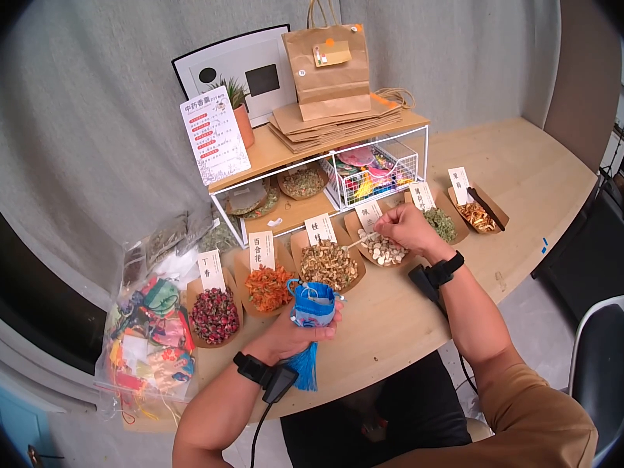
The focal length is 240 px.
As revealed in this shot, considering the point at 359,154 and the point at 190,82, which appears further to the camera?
the point at 359,154

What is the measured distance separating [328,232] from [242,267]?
200 mm

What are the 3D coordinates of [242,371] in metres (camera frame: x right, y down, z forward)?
(-0.106, 0.208, 0.309)

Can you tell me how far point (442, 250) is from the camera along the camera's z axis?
33.8cm

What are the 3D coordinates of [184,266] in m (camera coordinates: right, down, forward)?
(-0.313, 0.080, 0.525)

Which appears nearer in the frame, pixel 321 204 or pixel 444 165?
pixel 321 204

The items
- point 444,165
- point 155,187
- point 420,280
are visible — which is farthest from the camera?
point 444,165

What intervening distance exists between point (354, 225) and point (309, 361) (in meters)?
0.297

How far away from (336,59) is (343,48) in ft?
0.095

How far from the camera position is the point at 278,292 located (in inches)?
17.40

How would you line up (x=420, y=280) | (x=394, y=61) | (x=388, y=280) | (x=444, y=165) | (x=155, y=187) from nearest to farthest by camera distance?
(x=420, y=280), (x=388, y=280), (x=394, y=61), (x=155, y=187), (x=444, y=165)

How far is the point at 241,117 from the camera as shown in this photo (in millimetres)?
443

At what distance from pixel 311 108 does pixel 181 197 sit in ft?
1.506

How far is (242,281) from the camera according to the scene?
468 mm

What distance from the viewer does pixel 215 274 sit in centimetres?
47.9

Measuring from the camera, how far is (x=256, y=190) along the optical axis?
563mm

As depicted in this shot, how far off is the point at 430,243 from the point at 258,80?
52.0 cm

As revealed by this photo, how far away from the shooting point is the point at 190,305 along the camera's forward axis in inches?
17.21

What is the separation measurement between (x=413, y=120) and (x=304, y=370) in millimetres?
559

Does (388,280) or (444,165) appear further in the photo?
(444,165)

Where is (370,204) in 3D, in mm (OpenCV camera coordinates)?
(133, -66, 530)

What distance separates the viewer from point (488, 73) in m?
0.550

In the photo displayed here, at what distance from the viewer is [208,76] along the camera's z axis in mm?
416
